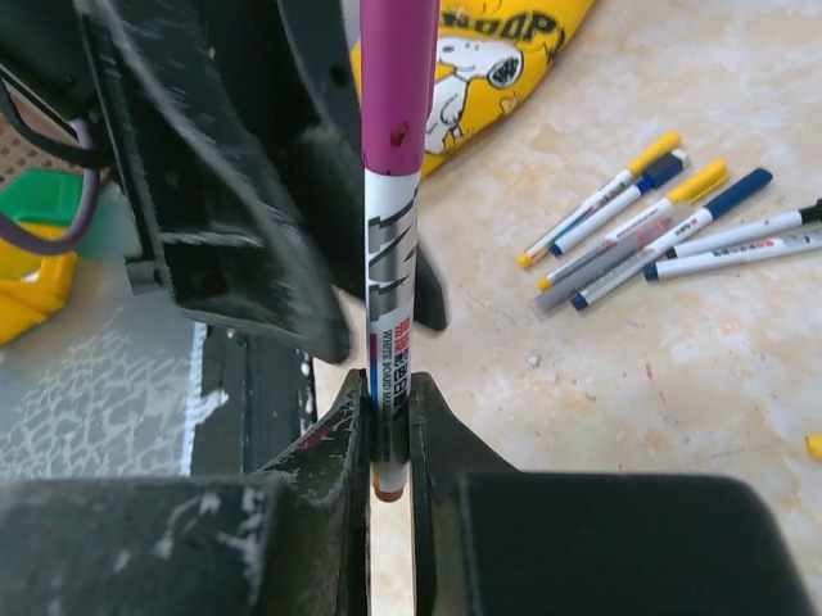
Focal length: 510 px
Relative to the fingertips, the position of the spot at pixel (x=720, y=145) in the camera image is higher.
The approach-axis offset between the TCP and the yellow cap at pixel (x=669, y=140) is 23.6 cm.
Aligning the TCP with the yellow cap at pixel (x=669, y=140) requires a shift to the right.
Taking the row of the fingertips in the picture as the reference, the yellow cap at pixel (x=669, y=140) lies above it.
